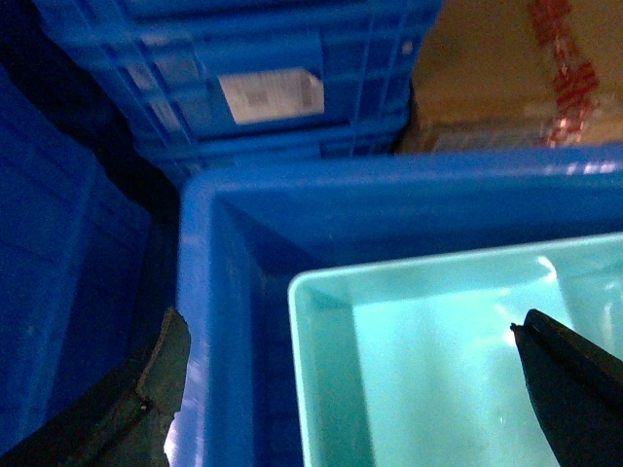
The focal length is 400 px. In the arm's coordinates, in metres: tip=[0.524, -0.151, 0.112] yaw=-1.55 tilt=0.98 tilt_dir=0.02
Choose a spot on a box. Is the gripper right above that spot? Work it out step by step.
Box: pixel (410, 374)
Where the gripper would land: (335, 399)
Gap right in the image ~ 0.066 m
Gap up in the image ~ 0.020 m
Image right, in the arm's axes = (cos(yaw), sin(yaw)) = (cos(-1.55), sin(-1.55)) = (0.021, -1.000)
Image up, in the arm's axes = (-sin(yaw), cos(yaw)) = (1.000, 0.021)
Move = gap right * image right + gap up * image up = 0.066 * (0.021, -1.000) + 0.020 * (1.000, 0.021) = (0.021, -0.066) m
New position = tip + move = (0.524, -0.151) + (0.021, -0.066) = (0.545, -0.217) m
Distance to move = sqrt(0.021**2 + (-0.066)**2) = 0.069 m
Lined up (within 0.02 m)? 0.069 >= 0.02, so no
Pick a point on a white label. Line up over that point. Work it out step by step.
White label: pixel (279, 94)
Where the gripper would land: (335, 399)
Gap right in the image ~ -0.044 m
Gap up in the image ~ 0.276 m
Image right, in the arm's axes = (cos(yaw), sin(yaw)) = (cos(-1.55), sin(-1.55)) = (0.021, -1.000)
Image up, in the arm's axes = (-sin(yaw), cos(yaw)) = (1.000, 0.021)
Move = gap right * image right + gap up * image up = -0.044 * (0.021, -1.000) + 0.276 * (1.000, 0.021) = (0.275, 0.050) m
New position = tip + move = (0.524, -0.151) + (0.275, 0.050) = (0.799, -0.101) m
Distance to move = sqrt(0.275**2 + 0.050**2) = 0.280 m
Lined up before the move (within 0.02 m)? 0.280 >= 0.02, so no
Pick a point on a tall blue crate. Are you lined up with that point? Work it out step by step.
Tall blue crate: pixel (68, 224)
Where the gripper would land: (335, 399)
Gap right in the image ~ -0.265 m
Gap up in the image ~ 0.174 m
Image right, in the arm's axes = (cos(yaw), sin(yaw)) = (cos(-1.55), sin(-1.55)) = (0.021, -1.000)
Image up, in the arm's axes = (-sin(yaw), cos(yaw)) = (1.000, 0.021)
Move = gap right * image right + gap up * image up = -0.265 * (0.021, -1.000) + 0.174 * (1.000, 0.021) = (0.168, 0.269) m
New position = tip + move = (0.524, -0.151) + (0.168, 0.269) = (0.692, 0.118) m
Distance to move = sqrt(0.168**2 + 0.269**2) = 0.317 m
Lined up (within 0.02 m)? 0.317 >= 0.02, so no
